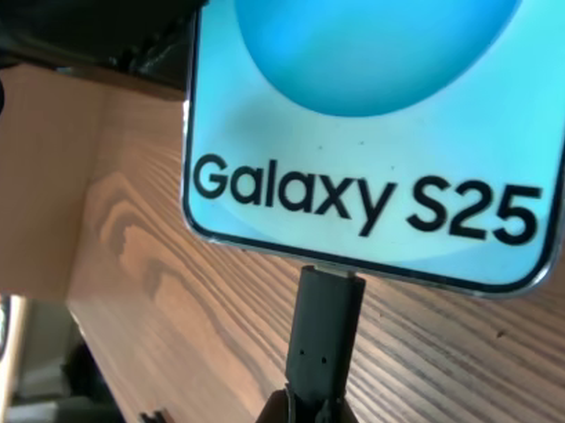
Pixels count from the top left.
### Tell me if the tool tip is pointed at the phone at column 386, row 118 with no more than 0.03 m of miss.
No

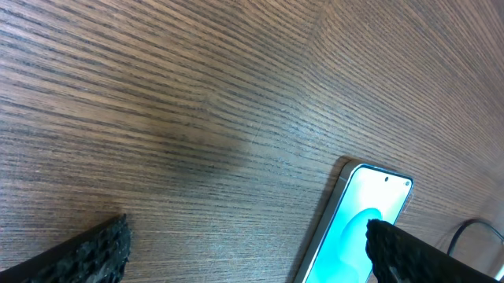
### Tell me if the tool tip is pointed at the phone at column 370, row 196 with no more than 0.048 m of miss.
No

